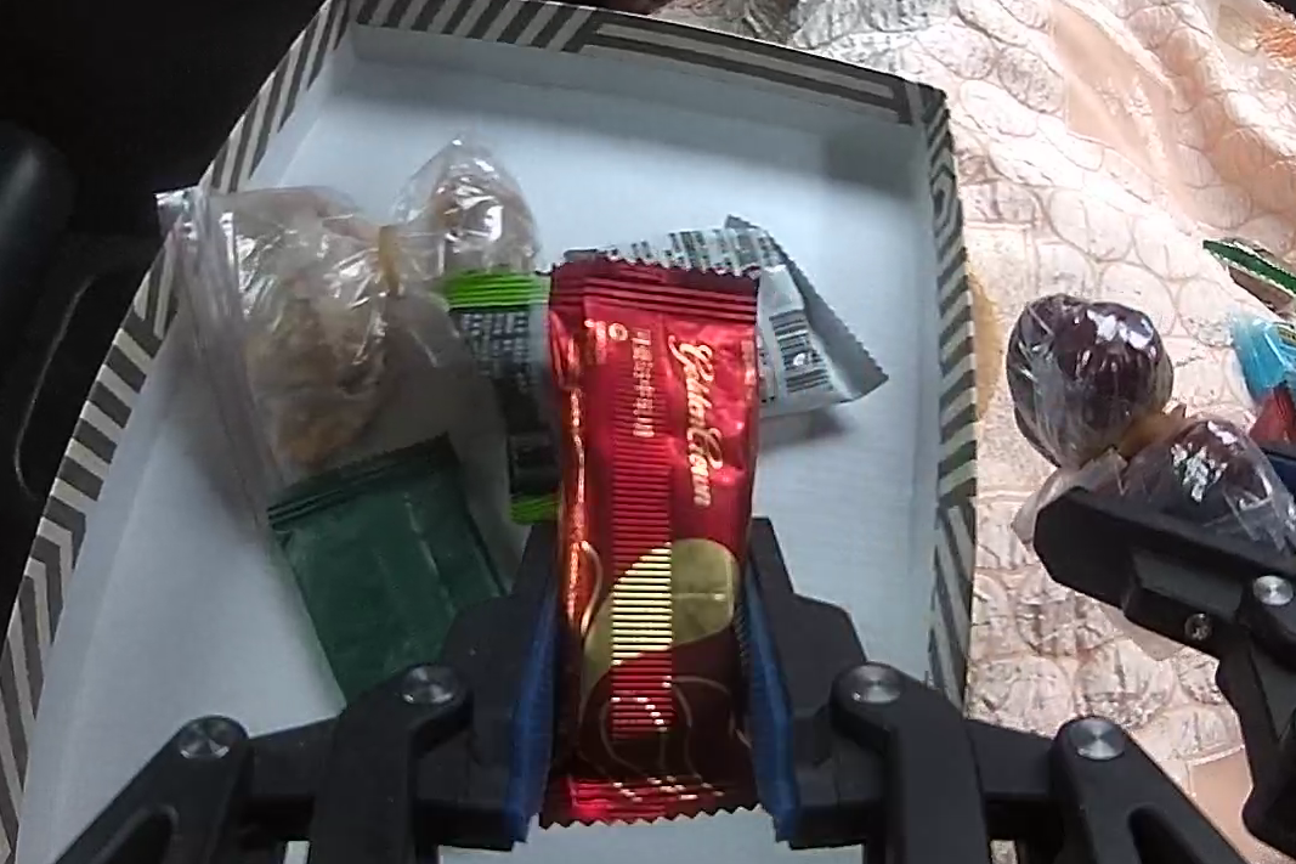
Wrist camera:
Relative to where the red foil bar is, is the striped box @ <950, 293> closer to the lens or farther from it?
farther
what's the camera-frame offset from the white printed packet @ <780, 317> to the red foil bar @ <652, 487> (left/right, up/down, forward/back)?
left 3.6 centimetres, down 2.8 centimetres and back 9.7 centimetres
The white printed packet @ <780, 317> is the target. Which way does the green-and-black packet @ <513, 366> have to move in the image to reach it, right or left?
right
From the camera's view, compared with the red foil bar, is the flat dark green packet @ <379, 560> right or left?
left
